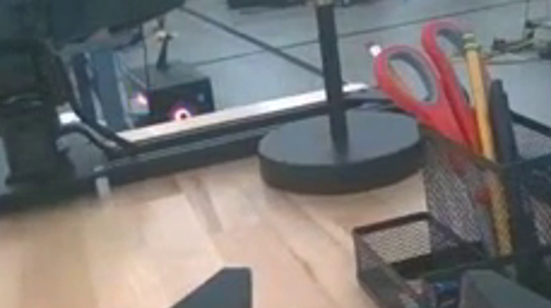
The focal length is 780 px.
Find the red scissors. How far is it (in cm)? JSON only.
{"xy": [434, 102], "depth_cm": 47.4}
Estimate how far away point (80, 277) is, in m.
0.56
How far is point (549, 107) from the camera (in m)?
3.45
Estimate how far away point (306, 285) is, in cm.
50.7
